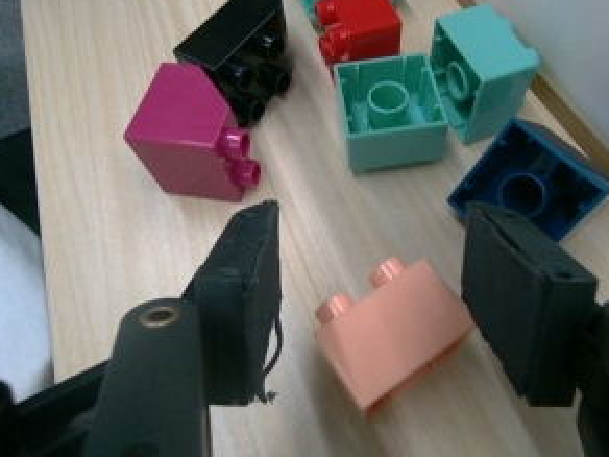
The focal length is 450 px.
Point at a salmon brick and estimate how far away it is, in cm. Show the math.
Position in the image: (395, 330)
Opposite edges: (335, 366), (446, 281)
Span in pixels = sqrt((446 - 335)^2 + (366 - 281)^2) = 140 px
Actual span: about 3.0 cm
Depth = focal length * actual span / span in pixels = 450 * 3.0 / 140 = 9.6 cm
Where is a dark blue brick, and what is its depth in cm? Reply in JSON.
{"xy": [530, 180], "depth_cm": 12.7}
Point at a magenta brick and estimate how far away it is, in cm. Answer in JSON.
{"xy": [186, 132], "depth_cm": 13.1}
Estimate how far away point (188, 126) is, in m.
0.132
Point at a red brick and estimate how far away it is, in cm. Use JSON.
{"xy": [361, 13], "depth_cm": 15.1}
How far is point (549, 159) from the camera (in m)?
0.125
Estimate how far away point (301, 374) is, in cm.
12.5
